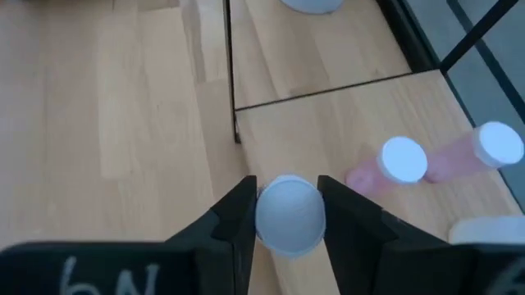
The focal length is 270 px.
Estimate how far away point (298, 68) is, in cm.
29.3
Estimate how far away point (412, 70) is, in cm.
30.2
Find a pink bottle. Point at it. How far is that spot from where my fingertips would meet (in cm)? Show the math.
Where the fingertips would meet: at (286, 189), depth ≈ 10.9 cm
Pink bottle: at (487, 148), depth ≈ 15.4 cm
Ahead = object depth − fingertip depth = 15.4 − 10.9 = 4.5 cm
Right of the fingertips ≈ 12.3 cm
Down from the fingertips ≈ -1.6 cm
Distance = √(ahead² + right² + down²) = √(4.5² + 12.3² + (-1.6)²) = 13.2 cm
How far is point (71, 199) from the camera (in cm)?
22.8
